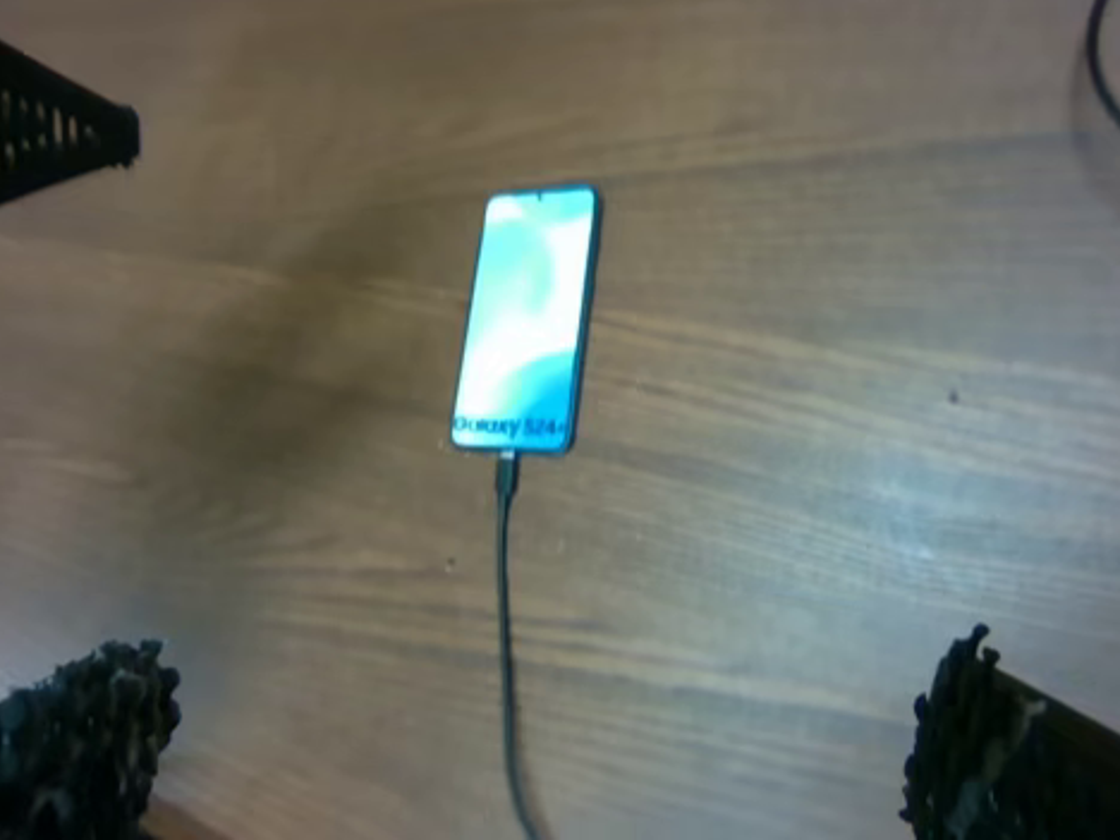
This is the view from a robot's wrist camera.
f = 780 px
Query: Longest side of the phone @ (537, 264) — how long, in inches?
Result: Approx. 6 in
